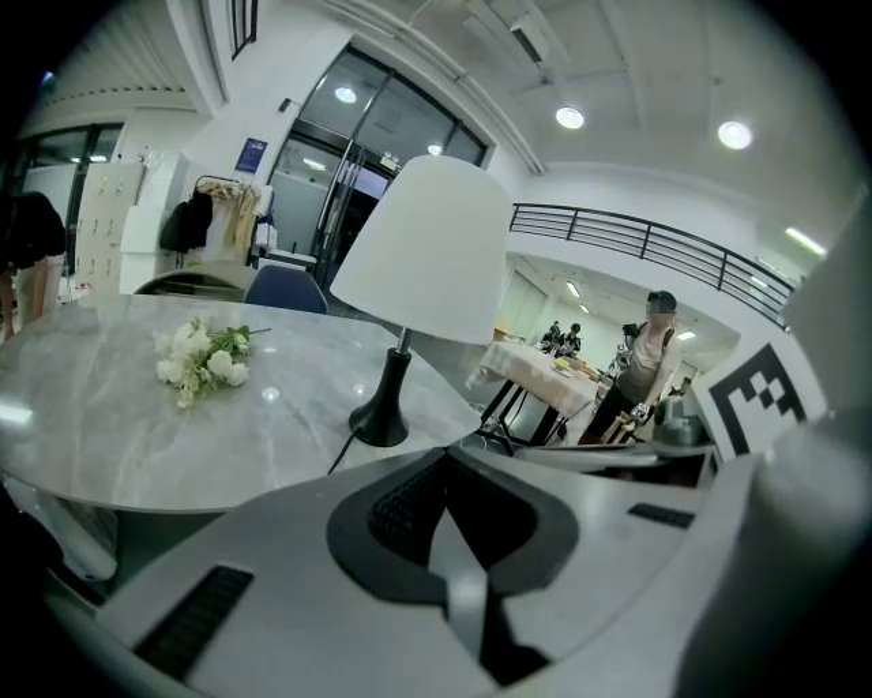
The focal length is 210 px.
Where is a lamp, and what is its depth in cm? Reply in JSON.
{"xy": [425, 265], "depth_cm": 17.5}
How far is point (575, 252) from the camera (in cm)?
348.1
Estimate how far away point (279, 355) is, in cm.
38.3
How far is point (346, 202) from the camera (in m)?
2.56
